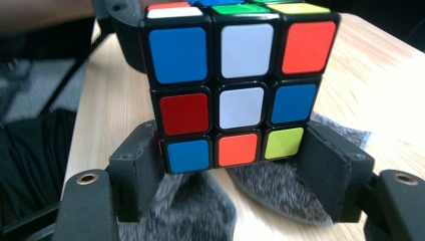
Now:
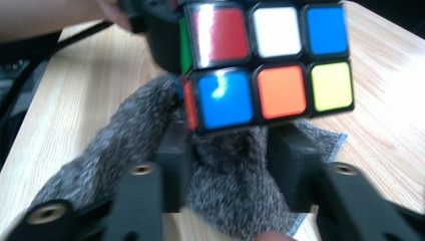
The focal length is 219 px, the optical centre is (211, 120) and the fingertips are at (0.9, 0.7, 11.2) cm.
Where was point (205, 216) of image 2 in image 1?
[269, 198]
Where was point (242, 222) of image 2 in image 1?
[305, 201]
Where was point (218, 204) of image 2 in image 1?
[279, 187]
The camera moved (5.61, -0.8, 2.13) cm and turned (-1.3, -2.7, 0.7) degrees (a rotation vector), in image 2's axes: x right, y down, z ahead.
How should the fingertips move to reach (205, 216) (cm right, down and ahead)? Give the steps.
In image 1: (269, 198)
Lens distortion: small
With the camera's turn undone = (269, 198) rotated by (1.3, 2.7, -0.7) degrees = (281, 193)
Disparity in x = 281 - 205 = 76 px
Pixels from centre = 281 - 211 = 70 px
Depth = (focal length * move right - pixels from centre * move ahead) / disparity = (219 * 5.61 - 70 * 2.13) / 76 = (1228.59 - 149.1) / 76 = 1079.49 / 76 = 14.2 cm
Right of the camera = (x - centre x) * depth / focal length = (205 - 211) * 14.2 / 219 = -0.4 cm
Down from the camera = (y - centre y) * depth / focal length = (216 - 120) * 14.2 / 219 = 6.2 cm
From the fingertips = (right, down, depth) - fingertips = (-0.4, 6.2, 14.2) - (0.9, 0.7, 11.2) = (-1.3, 5.5, 3.0) cm
Between the fingers? no
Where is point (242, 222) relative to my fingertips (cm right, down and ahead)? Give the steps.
In image 1: (305, 201)
Lens distortion: small
With the camera's turn undone = (305, 201) rotated by (1.3, 2.7, -0.7) degrees = (318, 196)
Disparity in x = 318 - 242 = 76 px
Pixels from centre = 318 - 211 = 107 px
Depth = (focal length * move right - pixels from centre * move ahead) / disparity = (219 * 5.61 - 107 * 2.13) / 76 = (1228.59 - 227.91) / 76 = 1000.68 / 76 = 13.2 cm
Right of the camera = (x - centre x) * depth / focal length = (242 - 211) * 13.2 / 219 = 1.9 cm
Down from the camera = (y - centre y) * depth / focal length = (222 - 120) * 13.2 / 219 = 6.1 cm
From the fingertips = (right, down, depth) - fingertips = (1.9, 6.1, 13.2) - (0.9, 0.7, 11.2) = (1.0, 5.4, 2.0) cm
Between the fingers? no
